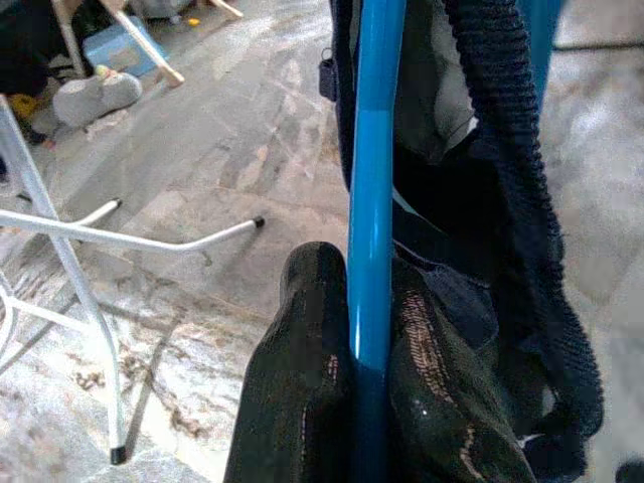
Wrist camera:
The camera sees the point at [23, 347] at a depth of 104.5cm.
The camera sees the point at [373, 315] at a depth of 6.8cm.
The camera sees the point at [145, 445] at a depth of 80.1cm.
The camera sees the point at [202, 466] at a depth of 74.9cm.
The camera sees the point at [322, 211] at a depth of 104.6cm.
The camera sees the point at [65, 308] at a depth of 109.1cm.
